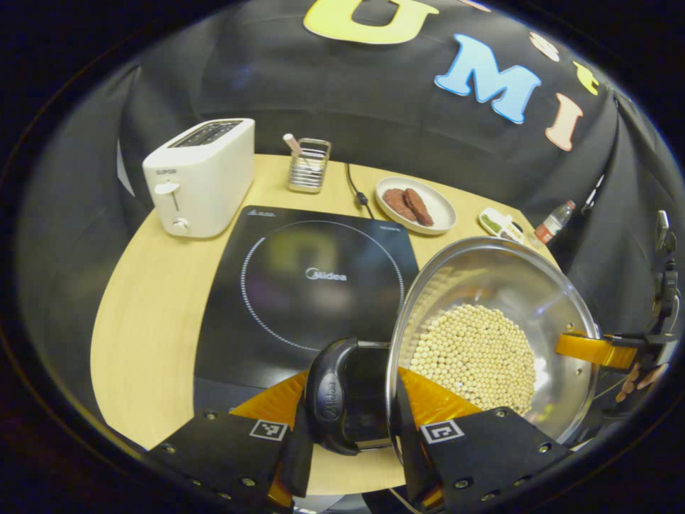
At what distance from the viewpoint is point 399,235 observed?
0.377m

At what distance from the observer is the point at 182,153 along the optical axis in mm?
225

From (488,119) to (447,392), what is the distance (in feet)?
2.814

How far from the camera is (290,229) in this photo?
0.329 metres

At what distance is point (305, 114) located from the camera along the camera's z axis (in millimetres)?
520

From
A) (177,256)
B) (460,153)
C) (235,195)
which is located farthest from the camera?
(460,153)

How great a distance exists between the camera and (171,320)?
242 millimetres

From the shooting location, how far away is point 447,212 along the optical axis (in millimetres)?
543

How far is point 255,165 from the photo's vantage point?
54.4 centimetres

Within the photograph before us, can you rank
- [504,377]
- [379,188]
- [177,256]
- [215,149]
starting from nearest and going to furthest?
[504,377] < [215,149] < [177,256] < [379,188]

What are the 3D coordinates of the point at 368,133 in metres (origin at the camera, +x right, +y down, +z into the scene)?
(0.071, -0.422, 0.592)

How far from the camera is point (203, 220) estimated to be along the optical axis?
1.021 feet

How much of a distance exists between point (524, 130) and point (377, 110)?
579mm

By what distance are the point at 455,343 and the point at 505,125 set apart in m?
0.843

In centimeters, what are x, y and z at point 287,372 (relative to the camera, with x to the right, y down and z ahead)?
(-5.7, 12.9, 19.4)

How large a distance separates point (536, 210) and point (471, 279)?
3.642ft

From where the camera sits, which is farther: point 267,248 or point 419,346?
point 267,248

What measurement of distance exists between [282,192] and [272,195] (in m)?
0.026

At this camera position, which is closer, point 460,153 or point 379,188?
point 379,188

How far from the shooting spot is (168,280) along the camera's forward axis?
28.1 centimetres

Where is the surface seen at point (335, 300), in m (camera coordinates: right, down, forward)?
(-0.008, 0.058, 0.266)

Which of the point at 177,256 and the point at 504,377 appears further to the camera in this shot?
the point at 177,256

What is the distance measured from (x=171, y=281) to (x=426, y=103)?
0.790 m
